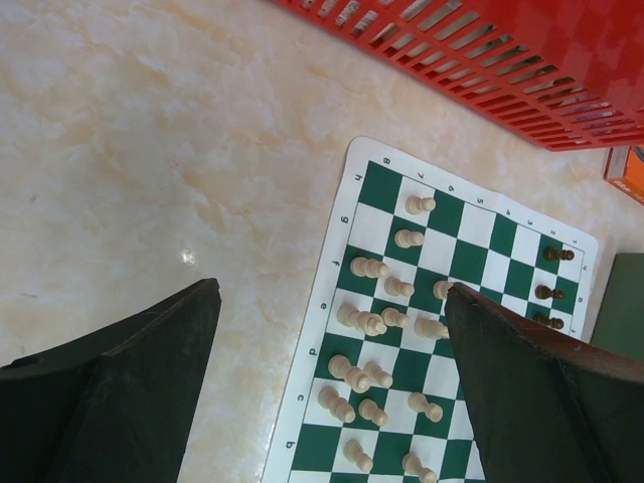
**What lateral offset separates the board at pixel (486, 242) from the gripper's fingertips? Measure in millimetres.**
155 millimetres to the right

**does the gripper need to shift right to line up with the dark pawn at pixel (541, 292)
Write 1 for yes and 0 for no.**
1

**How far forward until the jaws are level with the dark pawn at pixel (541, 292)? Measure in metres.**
0.148 metres

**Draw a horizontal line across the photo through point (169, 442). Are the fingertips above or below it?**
above

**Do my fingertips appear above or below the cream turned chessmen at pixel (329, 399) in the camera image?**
above

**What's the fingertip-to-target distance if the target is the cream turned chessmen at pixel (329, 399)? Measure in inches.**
7.6 inches

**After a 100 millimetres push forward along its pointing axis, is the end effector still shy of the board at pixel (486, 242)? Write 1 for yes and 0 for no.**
1

